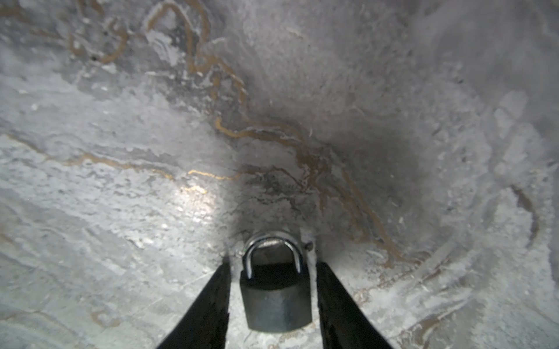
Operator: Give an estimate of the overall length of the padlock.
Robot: around 4.5 centimeters
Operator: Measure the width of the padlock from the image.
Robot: Around 3.2 centimeters across.
